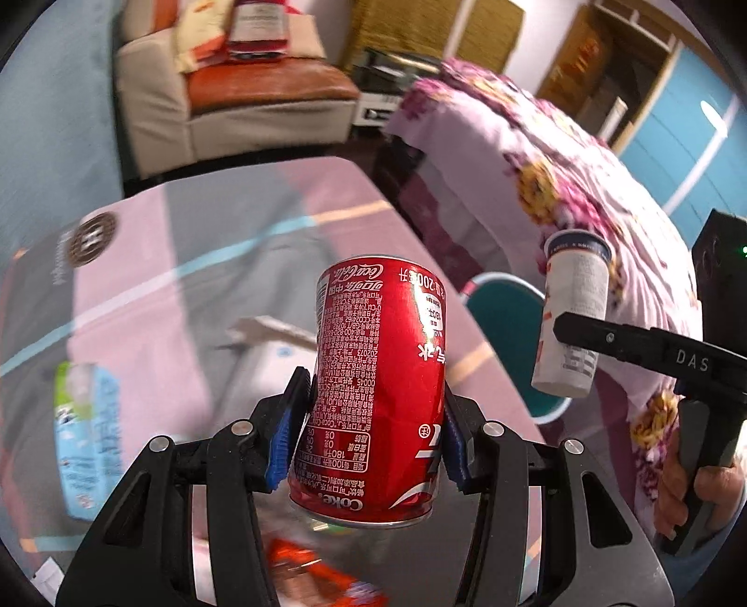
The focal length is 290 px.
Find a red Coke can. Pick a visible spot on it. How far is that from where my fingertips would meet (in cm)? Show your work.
Where the fingertips would meet: at (365, 379), depth ≈ 13.1 cm
Red Coke can: at (367, 458), depth ≈ 7.7 cm
Forward = object depth − fingertip depth = 7.7 − 13.1 = -5.4 cm
Right of the fingertips ≈ 0.1 cm
Down from the fingertips ≈ 1.1 cm
Total distance = √(forward² + right² + down²) = √((-5.4)² + 0.1² + 1.1²) = 5.5 cm
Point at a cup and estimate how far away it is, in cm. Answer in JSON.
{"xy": [579, 256], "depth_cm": 15.1}
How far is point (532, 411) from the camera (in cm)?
38.3
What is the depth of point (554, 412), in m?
0.310
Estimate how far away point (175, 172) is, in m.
0.842
